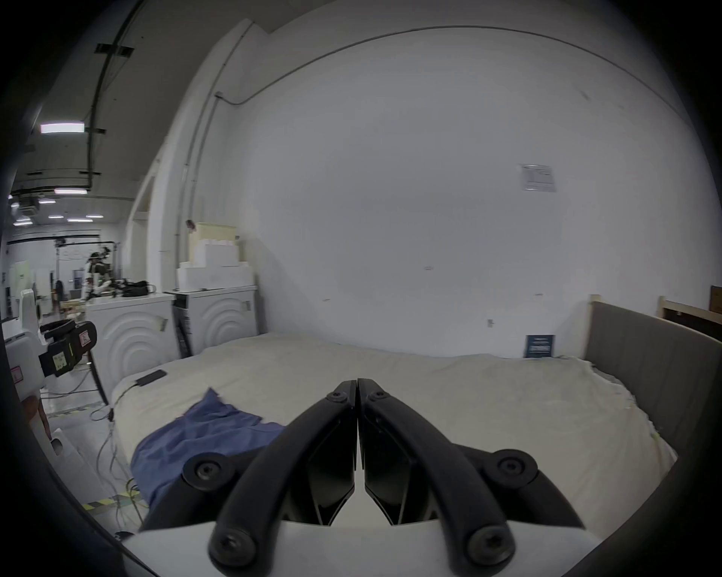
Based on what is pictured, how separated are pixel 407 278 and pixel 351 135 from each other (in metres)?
1.035

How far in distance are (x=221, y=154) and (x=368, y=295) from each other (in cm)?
235.4

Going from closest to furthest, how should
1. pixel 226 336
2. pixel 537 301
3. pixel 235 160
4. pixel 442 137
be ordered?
pixel 537 301, pixel 442 137, pixel 226 336, pixel 235 160

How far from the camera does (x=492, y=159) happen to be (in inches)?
34.93

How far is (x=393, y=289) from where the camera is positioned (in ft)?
3.895

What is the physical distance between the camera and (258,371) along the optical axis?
831 millimetres

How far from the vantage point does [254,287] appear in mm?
1497

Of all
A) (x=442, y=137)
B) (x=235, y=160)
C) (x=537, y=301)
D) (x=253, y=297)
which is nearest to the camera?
(x=537, y=301)

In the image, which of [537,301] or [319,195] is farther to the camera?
[319,195]

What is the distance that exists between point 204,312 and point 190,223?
2.462ft

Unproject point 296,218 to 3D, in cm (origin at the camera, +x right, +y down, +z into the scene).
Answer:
(-46.8, -50.5, 143.7)

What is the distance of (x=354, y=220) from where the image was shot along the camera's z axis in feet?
4.117

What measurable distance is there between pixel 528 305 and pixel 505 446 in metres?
0.794

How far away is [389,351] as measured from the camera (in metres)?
1.160

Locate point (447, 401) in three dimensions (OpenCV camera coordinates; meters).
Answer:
(0.287, 0.377, 0.615)

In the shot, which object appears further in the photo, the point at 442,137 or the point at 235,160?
the point at 235,160

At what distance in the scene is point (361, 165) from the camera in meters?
1.203

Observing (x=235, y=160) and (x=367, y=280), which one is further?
(x=235, y=160)

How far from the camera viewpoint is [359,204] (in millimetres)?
1232

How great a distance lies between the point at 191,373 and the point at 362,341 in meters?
0.961

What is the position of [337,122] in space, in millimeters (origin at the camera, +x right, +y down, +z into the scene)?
(-178, -1217, 1242)

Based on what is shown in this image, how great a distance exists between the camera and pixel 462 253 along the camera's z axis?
40.17 inches

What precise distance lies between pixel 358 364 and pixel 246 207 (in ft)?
5.459
